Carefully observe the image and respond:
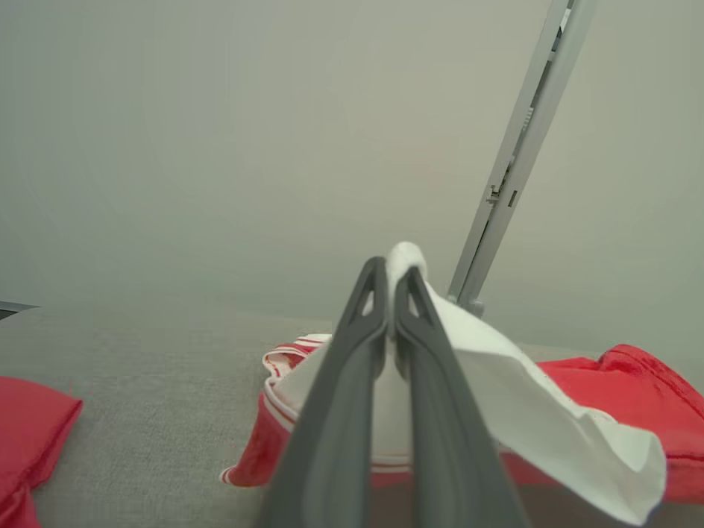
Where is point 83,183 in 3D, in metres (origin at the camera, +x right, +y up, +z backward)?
(-0.473, 0.143, -0.657)

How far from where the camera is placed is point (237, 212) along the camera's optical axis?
2.284ft

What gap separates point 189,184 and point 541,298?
77.4 centimetres

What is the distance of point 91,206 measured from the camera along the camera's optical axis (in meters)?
0.676

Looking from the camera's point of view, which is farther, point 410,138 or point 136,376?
point 410,138

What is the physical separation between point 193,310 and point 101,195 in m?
0.410

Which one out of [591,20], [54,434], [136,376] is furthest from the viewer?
[591,20]

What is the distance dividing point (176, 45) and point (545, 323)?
36.43 inches

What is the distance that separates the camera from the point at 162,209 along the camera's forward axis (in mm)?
687

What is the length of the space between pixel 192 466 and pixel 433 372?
0.826 feet

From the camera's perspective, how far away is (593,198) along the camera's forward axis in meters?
0.708

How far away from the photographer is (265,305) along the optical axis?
2.576 feet

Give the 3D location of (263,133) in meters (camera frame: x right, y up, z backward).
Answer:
(-0.153, 0.226, -0.636)

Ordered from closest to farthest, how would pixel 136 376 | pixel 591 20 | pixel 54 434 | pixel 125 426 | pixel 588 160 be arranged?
1. pixel 54 434
2. pixel 125 426
3. pixel 136 376
4. pixel 591 20
5. pixel 588 160

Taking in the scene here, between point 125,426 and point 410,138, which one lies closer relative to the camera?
point 125,426

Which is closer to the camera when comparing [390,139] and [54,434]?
[54,434]

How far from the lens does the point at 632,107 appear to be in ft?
2.072

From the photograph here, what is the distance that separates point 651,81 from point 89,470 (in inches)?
36.96

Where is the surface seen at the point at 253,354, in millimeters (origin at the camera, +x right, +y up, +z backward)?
(-96, -88, -365)

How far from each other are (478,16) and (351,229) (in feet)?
1.403

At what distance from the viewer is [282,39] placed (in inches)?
22.65

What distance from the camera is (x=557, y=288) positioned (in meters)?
0.804

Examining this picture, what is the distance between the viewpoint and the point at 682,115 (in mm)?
639
